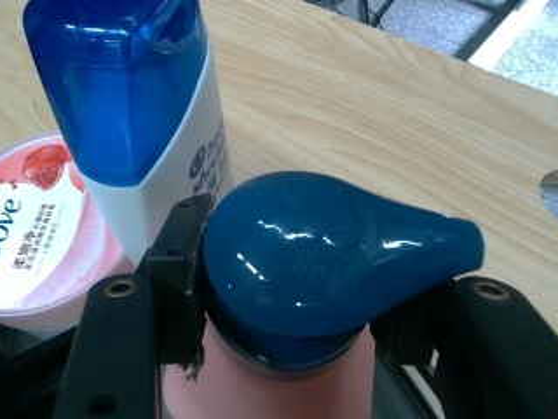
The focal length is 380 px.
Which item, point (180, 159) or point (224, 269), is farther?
point (180, 159)

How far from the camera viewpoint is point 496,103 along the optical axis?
29.9 cm

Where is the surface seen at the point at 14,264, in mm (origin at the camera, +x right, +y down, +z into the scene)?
(-109, 23, 146)

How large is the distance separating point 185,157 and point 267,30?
0.942ft

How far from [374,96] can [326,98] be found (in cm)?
3.6

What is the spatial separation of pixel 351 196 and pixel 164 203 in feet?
0.174

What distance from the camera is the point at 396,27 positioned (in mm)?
1342

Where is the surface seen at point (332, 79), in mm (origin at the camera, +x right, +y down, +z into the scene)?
(42, -106, 313)

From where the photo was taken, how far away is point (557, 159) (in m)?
0.271

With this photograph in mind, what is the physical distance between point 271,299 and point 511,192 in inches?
9.56

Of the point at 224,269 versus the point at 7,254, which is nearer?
the point at 224,269

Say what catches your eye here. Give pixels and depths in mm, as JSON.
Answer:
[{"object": "blue pump cap", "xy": [311, 254], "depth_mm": 69}, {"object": "tub", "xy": [18, 236], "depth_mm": 153}]

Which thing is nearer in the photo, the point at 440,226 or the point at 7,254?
the point at 440,226

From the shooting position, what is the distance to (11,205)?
161mm

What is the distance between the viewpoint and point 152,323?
2.42 inches

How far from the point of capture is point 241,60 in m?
0.327

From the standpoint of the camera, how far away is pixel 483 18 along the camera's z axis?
53.45 inches

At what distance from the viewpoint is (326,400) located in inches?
3.45
